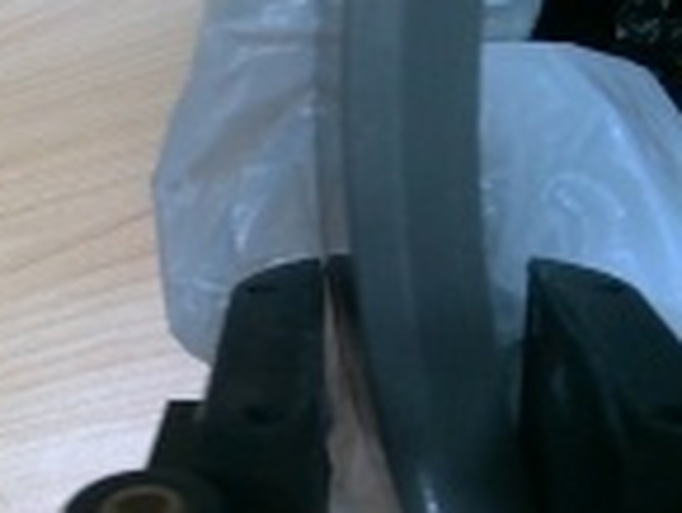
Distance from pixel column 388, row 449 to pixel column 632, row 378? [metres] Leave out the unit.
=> 0.023
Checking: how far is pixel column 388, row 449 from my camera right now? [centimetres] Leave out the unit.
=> 9.3
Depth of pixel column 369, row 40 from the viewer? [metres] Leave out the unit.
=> 0.088
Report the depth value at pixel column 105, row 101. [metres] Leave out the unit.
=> 0.371
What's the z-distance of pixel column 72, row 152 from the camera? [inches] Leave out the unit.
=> 14.7
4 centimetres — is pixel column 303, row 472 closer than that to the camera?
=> No
